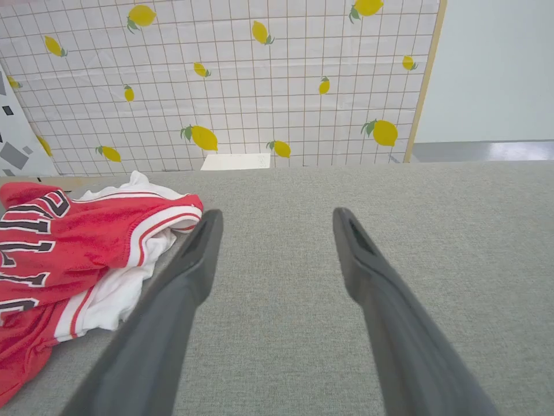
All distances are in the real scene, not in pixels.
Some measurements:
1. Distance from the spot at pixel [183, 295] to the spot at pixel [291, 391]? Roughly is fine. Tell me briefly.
Just about 0.15 meters.
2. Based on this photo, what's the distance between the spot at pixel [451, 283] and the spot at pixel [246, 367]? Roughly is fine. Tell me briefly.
Around 0.18 meters.
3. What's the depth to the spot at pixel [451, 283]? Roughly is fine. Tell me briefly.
It's roughly 0.25 meters from the lens.
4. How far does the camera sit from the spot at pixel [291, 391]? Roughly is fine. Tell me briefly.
It's about 0.19 meters away.
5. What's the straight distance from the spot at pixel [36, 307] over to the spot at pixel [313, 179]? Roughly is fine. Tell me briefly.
Somewhere around 0.33 meters.
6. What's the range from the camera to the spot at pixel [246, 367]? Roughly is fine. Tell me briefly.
0.20 meters, roughly.
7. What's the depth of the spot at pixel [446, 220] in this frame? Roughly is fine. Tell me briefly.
About 0.31 meters from the camera.
